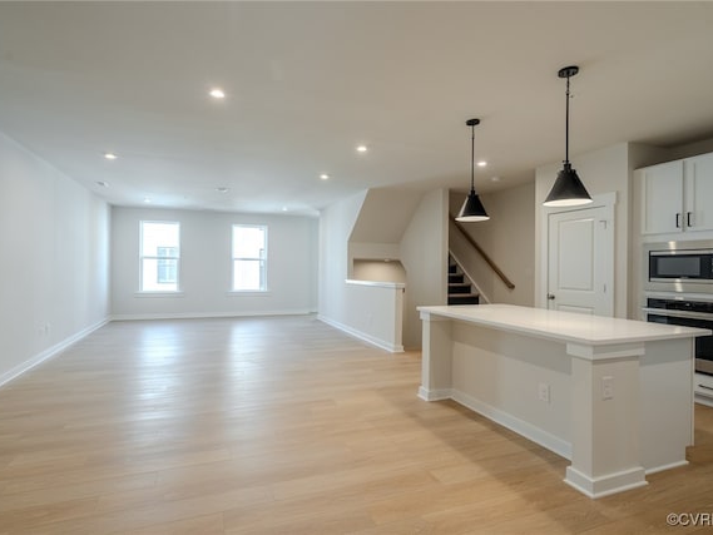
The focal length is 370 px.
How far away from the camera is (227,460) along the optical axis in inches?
94.0

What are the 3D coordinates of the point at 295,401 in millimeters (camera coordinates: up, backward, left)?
(-1253, -3445, 579)

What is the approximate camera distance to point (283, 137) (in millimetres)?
3803

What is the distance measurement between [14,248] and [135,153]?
165cm

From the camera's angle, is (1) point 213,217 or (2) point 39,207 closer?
(2) point 39,207

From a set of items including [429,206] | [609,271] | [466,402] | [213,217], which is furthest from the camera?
[213,217]

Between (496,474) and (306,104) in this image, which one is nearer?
(496,474)

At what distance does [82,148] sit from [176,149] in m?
1.06

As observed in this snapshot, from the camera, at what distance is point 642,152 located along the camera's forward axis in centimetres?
411

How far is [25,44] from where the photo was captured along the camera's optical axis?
2153mm

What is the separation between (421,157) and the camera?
4.56 meters

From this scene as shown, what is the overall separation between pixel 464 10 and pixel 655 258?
3402mm

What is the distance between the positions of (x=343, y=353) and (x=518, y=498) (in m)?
3.49

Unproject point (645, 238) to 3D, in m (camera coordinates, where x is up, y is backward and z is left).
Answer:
(0.30, -3.98, -3.02)

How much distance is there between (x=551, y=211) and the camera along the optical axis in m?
4.77

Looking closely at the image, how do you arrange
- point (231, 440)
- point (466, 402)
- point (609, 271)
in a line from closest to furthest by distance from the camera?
point (231, 440) < point (466, 402) < point (609, 271)

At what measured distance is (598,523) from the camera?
188 centimetres

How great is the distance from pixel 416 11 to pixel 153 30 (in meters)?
1.46

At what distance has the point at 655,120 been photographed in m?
3.45

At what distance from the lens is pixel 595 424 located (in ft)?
6.94

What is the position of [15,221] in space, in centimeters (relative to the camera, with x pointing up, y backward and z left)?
(51, -396, 376)

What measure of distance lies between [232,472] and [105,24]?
2.67 metres
